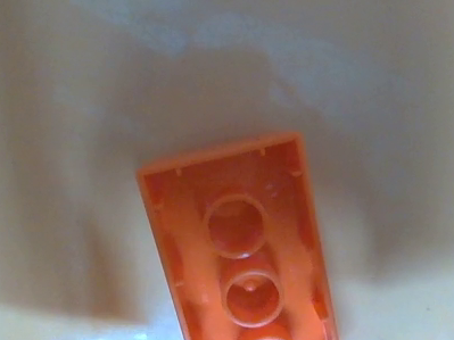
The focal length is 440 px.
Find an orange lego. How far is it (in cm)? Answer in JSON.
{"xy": [231, 210], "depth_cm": 8.7}
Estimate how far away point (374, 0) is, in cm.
9.0
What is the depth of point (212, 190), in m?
0.086
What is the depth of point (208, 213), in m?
0.084
